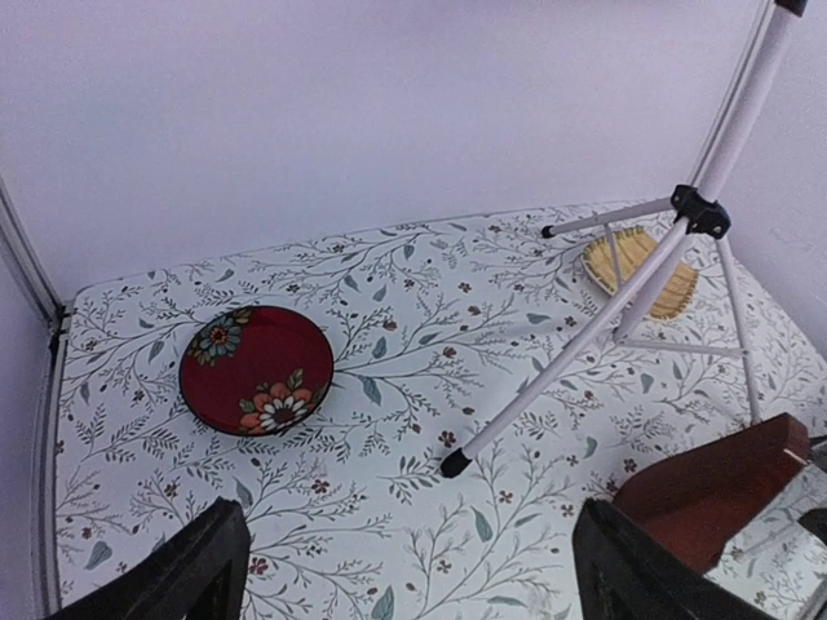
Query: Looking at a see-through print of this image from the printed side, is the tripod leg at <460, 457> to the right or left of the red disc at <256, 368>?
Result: right
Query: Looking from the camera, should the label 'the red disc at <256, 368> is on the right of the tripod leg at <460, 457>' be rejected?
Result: yes
